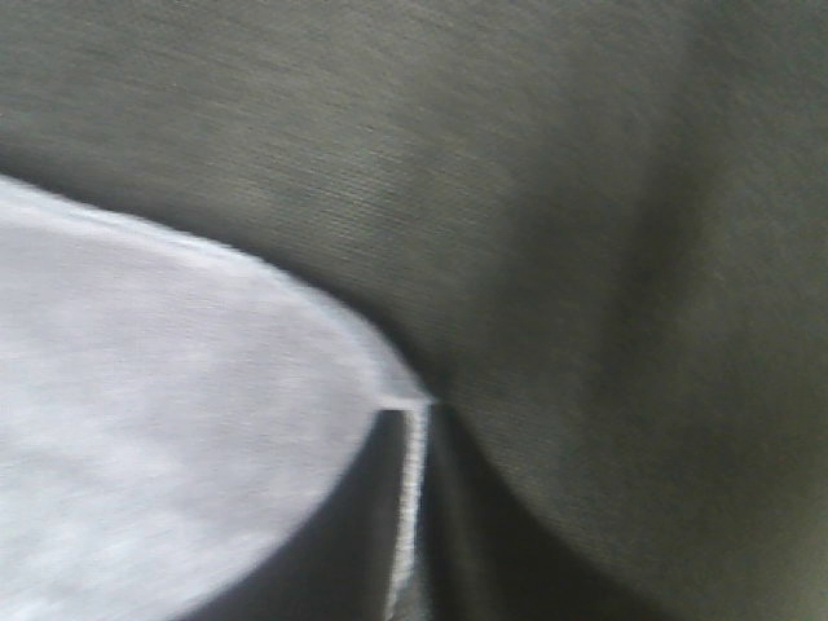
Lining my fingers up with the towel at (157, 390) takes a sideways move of 6.3 cm left.
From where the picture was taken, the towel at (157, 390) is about 16.1 cm away.
